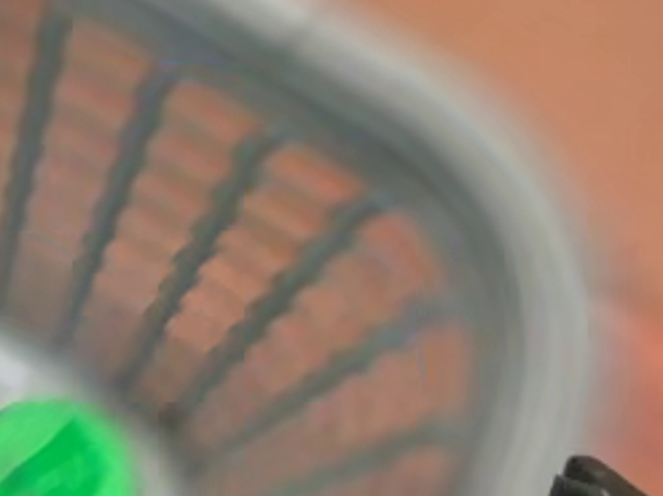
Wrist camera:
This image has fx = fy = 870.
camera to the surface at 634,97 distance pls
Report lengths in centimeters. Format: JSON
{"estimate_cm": 49.5}
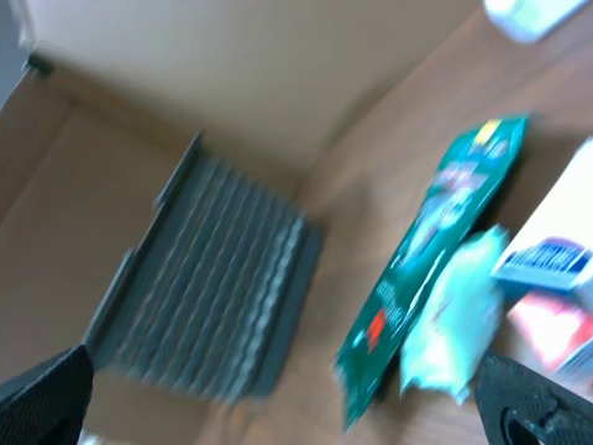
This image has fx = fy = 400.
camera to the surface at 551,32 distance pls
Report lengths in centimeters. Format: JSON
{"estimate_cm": 39.1}
